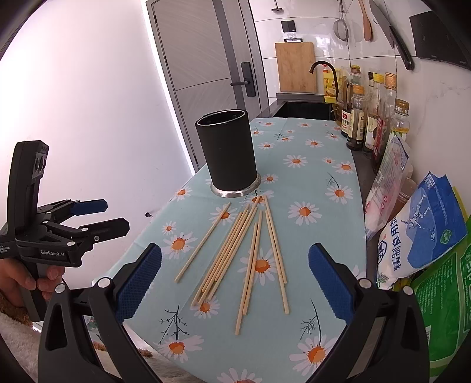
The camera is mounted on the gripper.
A grasp on the black cylindrical utensil holder requires a jaw opening of about 112 millimetres.
Measured along its longest side, the black cylindrical utensil holder is about 215 millimetres.
